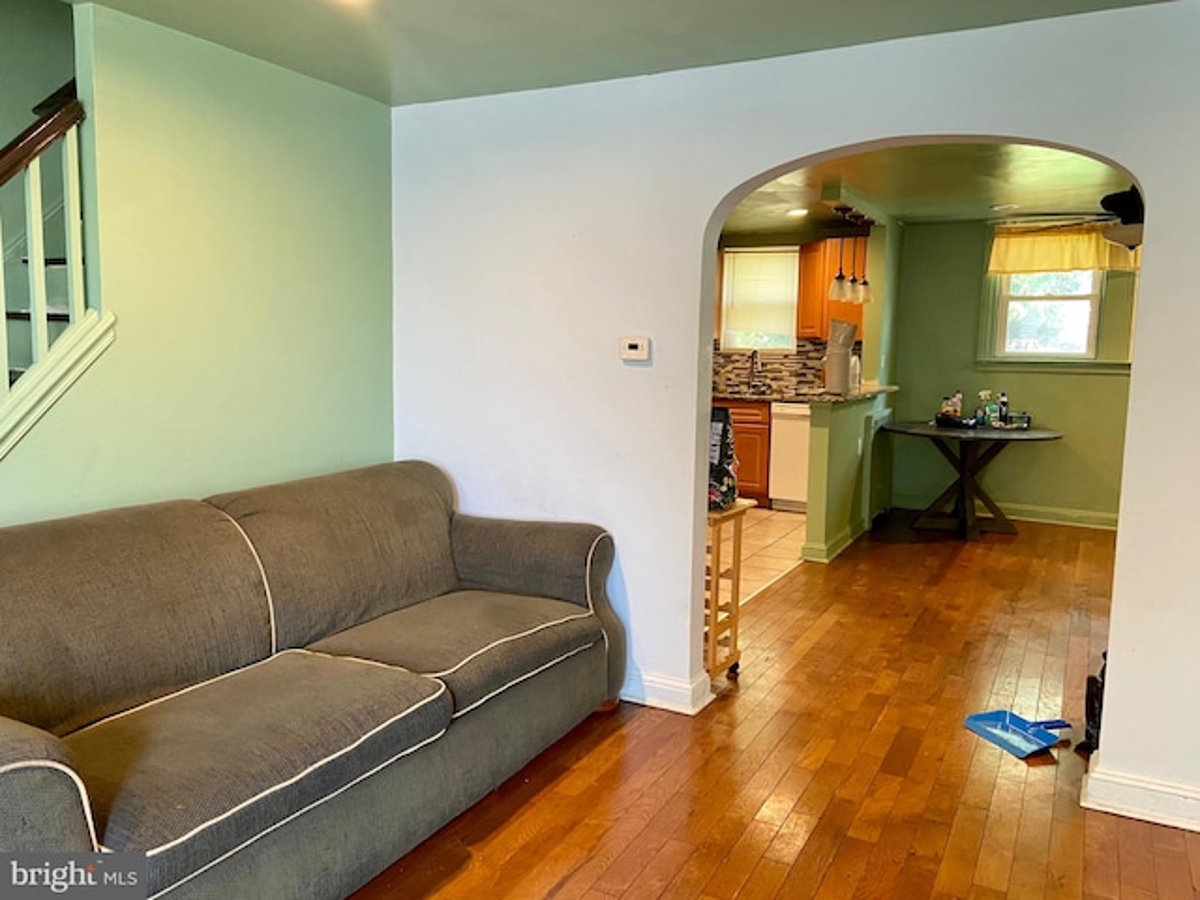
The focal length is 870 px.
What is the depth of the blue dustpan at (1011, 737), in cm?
303.7
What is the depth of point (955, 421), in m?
6.186
